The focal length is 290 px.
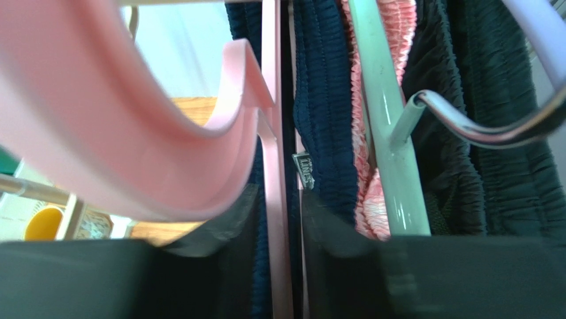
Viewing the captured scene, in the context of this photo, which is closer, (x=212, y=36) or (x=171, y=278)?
(x=171, y=278)

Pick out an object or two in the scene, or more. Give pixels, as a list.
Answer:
- pink hook [133, 153]
- green hanger [385, 133]

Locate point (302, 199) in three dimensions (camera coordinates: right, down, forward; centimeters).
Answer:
(1.0, 1.7, 12.0)

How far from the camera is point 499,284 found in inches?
1.22

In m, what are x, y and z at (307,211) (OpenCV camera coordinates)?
(0.010, 0.019, 0.104)

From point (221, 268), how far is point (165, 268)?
0.023 metres

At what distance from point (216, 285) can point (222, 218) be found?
4.2 cm

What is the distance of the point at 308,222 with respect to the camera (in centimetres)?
9.4

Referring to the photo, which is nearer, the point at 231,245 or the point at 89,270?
the point at 89,270

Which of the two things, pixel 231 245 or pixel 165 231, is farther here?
pixel 165 231

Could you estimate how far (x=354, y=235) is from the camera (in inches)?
3.20

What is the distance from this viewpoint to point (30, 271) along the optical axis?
0.032 m

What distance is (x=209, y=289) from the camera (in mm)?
56

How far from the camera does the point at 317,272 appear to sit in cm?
6.9

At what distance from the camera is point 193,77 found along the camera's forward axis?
2.043 feet

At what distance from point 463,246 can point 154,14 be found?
0.551m

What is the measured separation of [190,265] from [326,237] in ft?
0.143

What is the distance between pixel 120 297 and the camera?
1.21 inches
